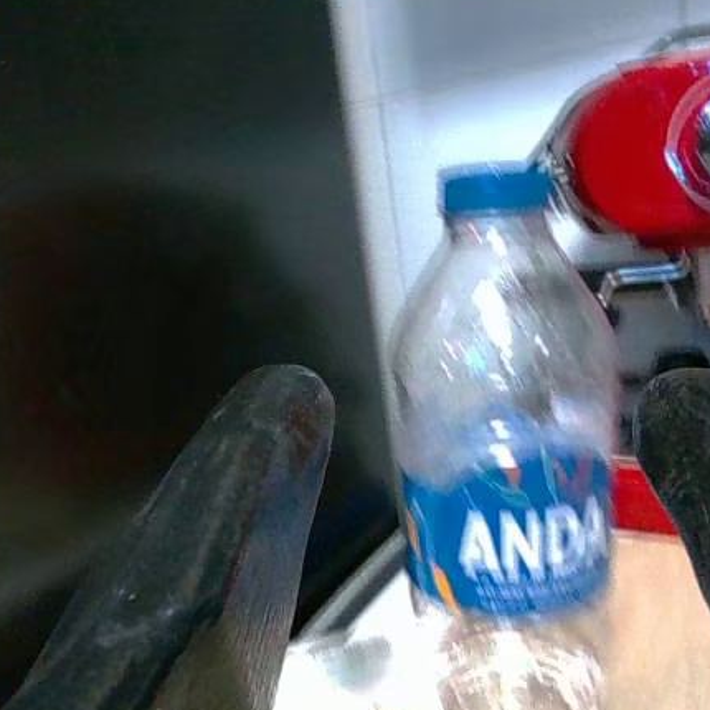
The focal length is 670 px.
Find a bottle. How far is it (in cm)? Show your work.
Location: (506, 380)
Edge pixels: (397, 456), (611, 456)
Size in pixels = 611 - 397 = 214 px
Real size ≈ 5.6 cm
Distance = focal length · real size / size in pixels = 670 · 5.6 / 214 = 17.5 cm
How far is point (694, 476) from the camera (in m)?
0.085
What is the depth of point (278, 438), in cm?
7.5
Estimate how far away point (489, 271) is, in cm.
16.8
